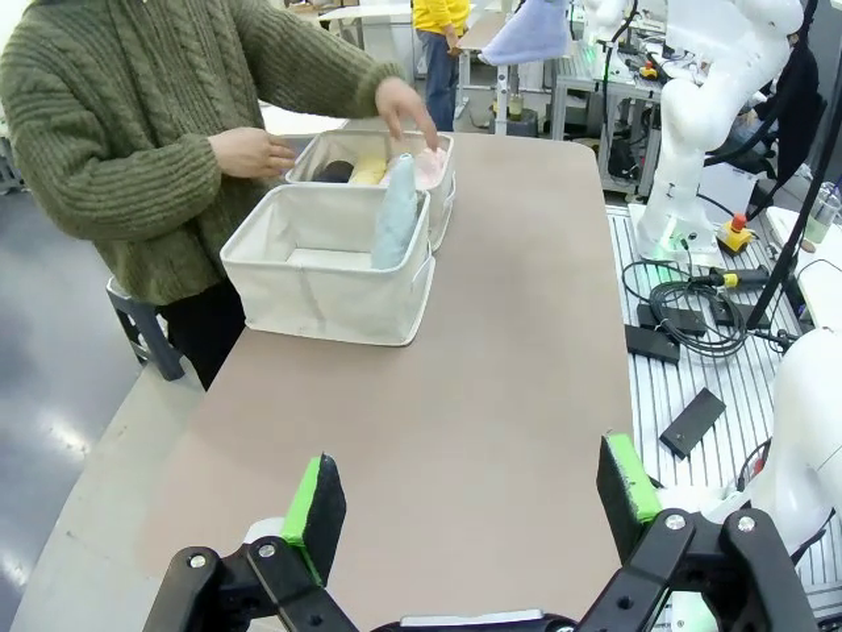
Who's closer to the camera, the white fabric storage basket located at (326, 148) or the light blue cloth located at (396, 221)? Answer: The light blue cloth.
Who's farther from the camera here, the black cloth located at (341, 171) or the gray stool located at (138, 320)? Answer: The gray stool.
